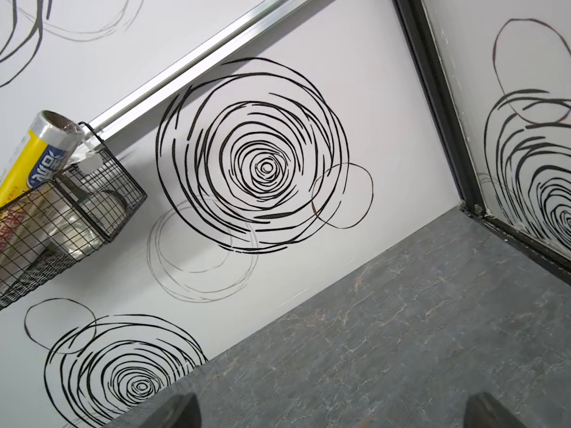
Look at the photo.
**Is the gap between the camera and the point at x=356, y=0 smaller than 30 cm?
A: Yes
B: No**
B

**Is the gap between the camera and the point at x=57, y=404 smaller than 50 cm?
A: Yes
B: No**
B

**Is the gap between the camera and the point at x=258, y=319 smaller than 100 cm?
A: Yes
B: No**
A

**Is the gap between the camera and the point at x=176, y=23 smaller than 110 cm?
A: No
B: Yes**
B

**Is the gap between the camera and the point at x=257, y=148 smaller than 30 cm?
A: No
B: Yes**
A

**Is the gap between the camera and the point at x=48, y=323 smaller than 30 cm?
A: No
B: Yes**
A

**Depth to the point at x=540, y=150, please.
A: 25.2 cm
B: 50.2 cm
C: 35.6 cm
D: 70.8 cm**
C

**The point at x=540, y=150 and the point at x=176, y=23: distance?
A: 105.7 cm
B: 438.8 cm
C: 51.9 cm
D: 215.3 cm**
C

